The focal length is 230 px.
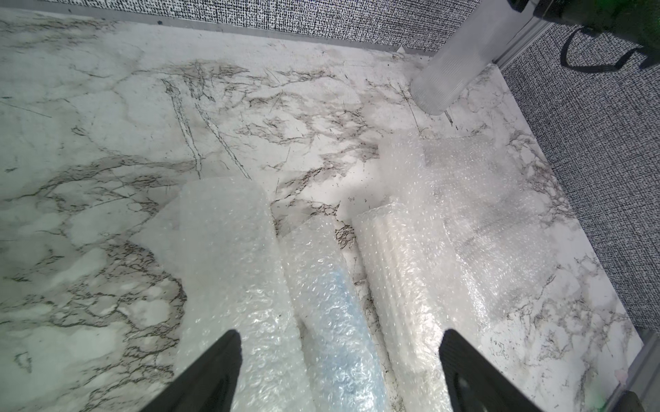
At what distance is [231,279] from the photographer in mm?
180

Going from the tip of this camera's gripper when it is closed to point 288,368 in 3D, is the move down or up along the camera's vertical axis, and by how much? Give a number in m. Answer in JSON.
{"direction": "down", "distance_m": 0.064}

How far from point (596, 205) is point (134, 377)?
0.889m

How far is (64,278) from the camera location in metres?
0.198

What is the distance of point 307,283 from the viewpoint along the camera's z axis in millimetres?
225

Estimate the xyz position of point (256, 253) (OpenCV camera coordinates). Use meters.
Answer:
(-0.069, 0.035, 0.198)

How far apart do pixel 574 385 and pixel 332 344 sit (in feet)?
1.497

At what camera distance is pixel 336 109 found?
1.216ft

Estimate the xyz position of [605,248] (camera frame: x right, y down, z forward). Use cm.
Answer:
(64.9, 8.8, 55.9)

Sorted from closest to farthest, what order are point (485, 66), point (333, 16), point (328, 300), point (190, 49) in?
point (328, 300) → point (190, 49) → point (485, 66) → point (333, 16)

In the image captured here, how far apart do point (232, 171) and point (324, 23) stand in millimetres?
323

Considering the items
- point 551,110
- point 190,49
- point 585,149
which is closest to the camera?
point 190,49

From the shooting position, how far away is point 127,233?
22.3cm

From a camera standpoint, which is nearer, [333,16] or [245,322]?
[245,322]

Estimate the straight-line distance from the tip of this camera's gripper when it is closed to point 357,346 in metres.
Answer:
0.134

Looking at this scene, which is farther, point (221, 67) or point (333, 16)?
point (333, 16)

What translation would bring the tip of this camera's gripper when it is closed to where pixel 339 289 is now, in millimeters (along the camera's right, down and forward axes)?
(2, 23, 133)

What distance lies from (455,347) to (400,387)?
0.218 m

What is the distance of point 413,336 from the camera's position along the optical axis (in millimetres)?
237

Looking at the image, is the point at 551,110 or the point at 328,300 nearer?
the point at 328,300

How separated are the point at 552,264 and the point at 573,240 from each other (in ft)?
0.383

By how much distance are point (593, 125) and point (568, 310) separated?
41.2 centimetres

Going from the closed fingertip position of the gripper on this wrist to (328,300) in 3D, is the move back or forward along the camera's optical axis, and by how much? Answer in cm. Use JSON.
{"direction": "forward", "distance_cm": 12.5}

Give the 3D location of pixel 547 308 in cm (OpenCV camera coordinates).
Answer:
(37.2, 16.4, 41.0)

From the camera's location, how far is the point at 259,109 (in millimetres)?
318

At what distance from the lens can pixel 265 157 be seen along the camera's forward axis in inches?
11.84

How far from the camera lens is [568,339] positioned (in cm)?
40.6
